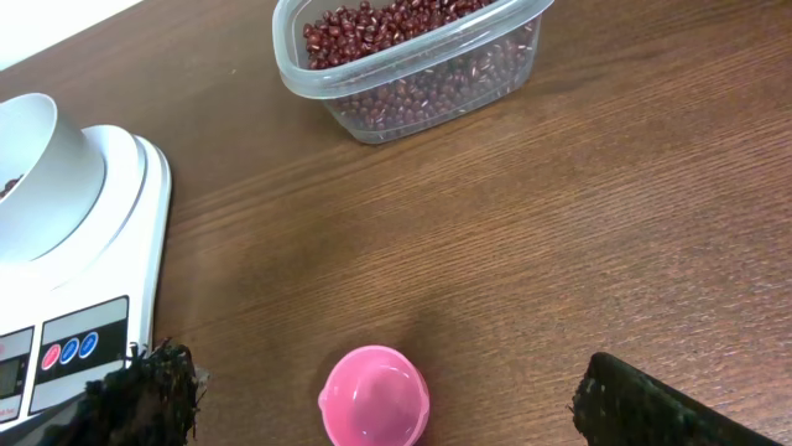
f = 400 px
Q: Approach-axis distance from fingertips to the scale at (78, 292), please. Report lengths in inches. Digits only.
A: 6
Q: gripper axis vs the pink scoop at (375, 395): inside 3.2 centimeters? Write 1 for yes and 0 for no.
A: 0
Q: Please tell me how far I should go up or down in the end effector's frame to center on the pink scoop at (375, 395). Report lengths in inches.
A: 3 down
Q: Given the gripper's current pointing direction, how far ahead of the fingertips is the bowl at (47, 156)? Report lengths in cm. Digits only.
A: 15
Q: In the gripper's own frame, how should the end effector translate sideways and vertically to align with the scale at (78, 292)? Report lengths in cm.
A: 20 to the left, 8 down
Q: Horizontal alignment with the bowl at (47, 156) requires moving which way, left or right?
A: left
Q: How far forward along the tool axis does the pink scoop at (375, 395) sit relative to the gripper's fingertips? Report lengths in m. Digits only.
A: 0.06
